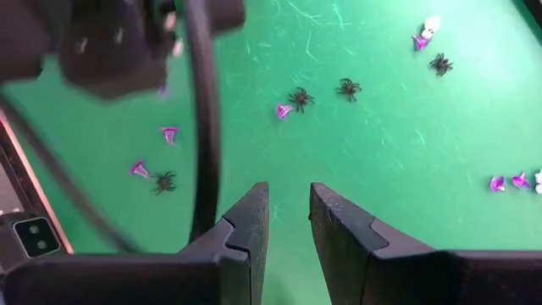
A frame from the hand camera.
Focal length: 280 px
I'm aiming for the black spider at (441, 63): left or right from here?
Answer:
Right.
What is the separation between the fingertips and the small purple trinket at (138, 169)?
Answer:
28.4 centimetres.
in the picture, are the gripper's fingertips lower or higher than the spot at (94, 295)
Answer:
Higher.
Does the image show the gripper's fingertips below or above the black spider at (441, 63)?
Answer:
Below.
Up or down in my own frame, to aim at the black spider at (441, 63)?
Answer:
Up.
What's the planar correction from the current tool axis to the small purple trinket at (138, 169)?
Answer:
Left by 17.1 centimetres; down by 8.4 centimetres.
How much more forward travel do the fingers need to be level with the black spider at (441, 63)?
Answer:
31.2 centimetres.
